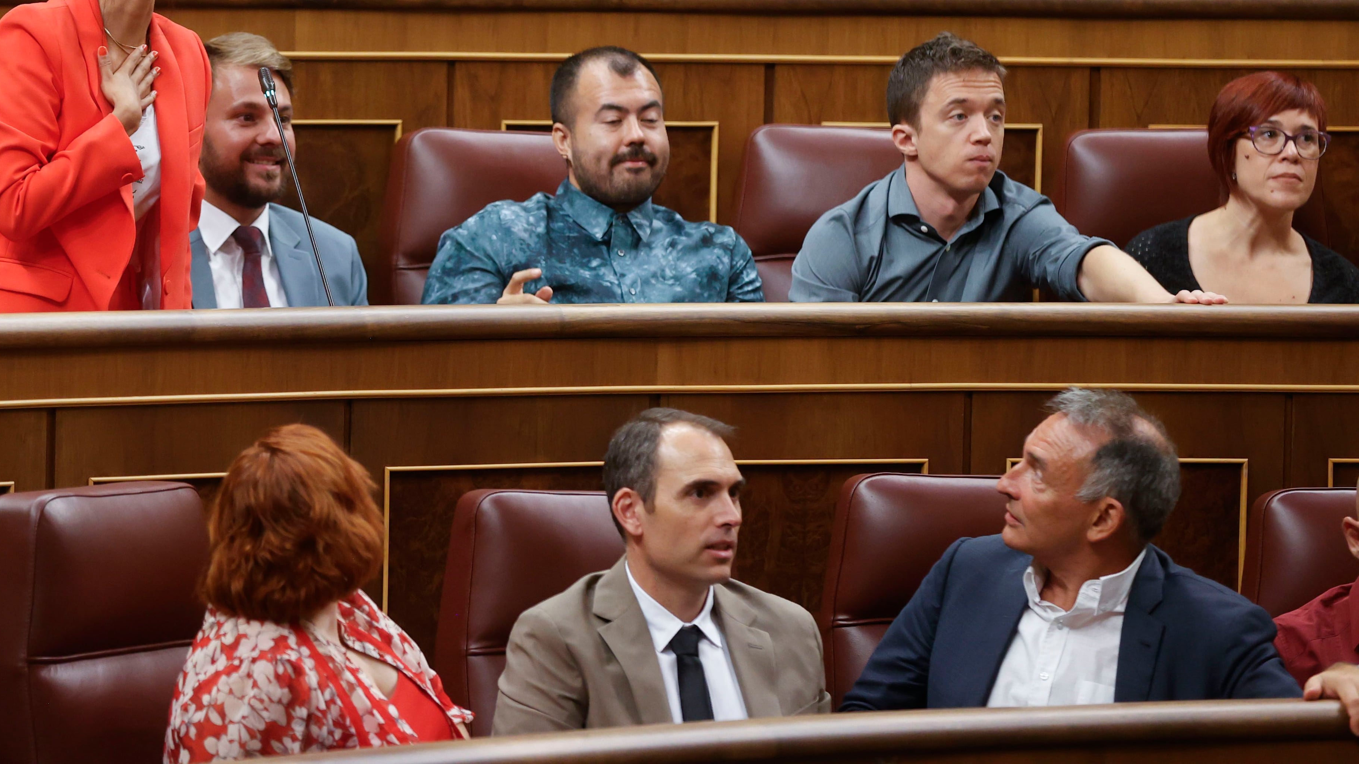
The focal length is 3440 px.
distance from the dark blue suit jacket at (990,610) to the man in dark suit at (1077,590) is roughly 0.13 meters
